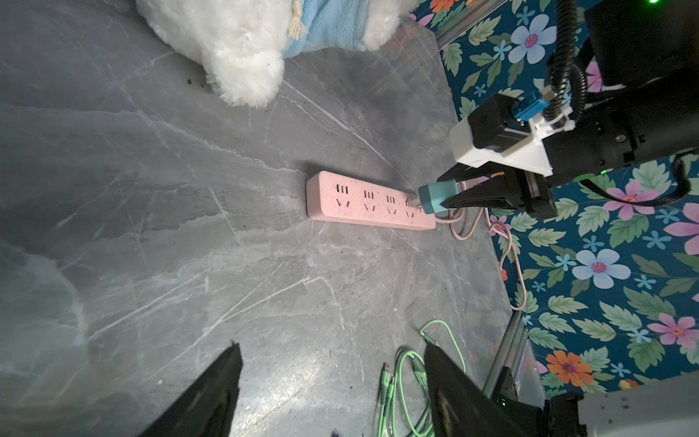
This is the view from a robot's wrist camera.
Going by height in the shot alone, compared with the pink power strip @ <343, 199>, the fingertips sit lower.
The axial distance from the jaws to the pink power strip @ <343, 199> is 17.7 centimetres.
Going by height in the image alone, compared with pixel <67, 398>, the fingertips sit higher.
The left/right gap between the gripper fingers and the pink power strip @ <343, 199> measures 0.6 centimetres right.
